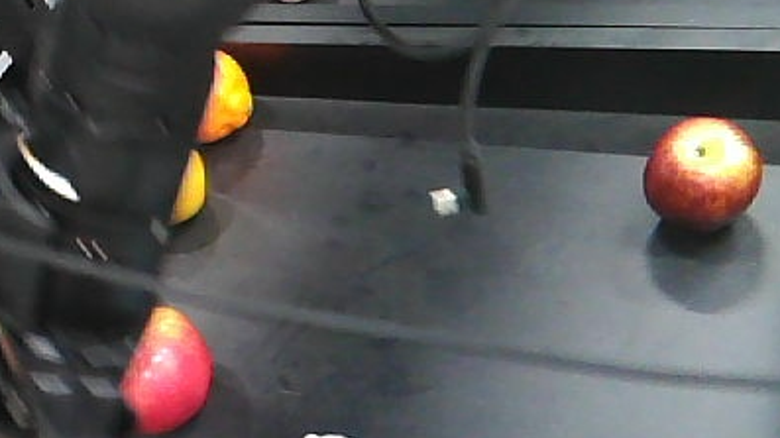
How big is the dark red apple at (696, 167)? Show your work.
Real span ≈ 7.4 cm
Edge pixels: (664, 135), (741, 213)
Span in the image = √((741 − 664)² + (213 − 135)²) = 110 px
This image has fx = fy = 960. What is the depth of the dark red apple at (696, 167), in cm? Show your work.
Distance = focal length × real span ÷ span in the image = 960 × 7.4 ÷ 110 = 64.6 cm
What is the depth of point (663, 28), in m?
0.752
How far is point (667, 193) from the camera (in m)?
0.669
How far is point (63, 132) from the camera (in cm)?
36.4
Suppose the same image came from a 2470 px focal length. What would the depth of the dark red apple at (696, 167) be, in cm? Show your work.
Distance = focal length × real span ÷ span in the image = 2470 × 7.4 ÷ 110 = 166.2 cm
